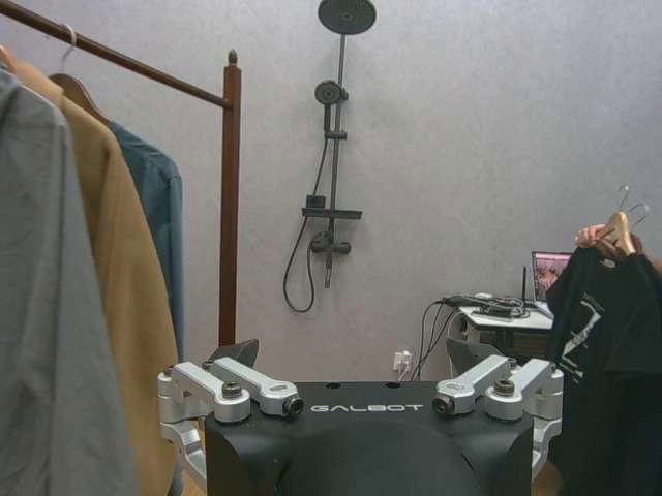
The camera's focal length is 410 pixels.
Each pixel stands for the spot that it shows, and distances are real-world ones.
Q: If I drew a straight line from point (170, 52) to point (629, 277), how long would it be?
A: Roughly 202 centimetres
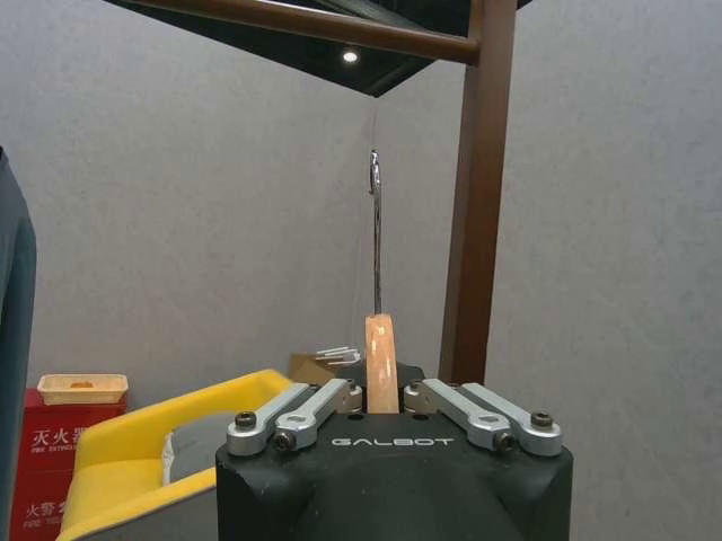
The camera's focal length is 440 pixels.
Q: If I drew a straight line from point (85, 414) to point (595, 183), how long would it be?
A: Roughly 164 centimetres
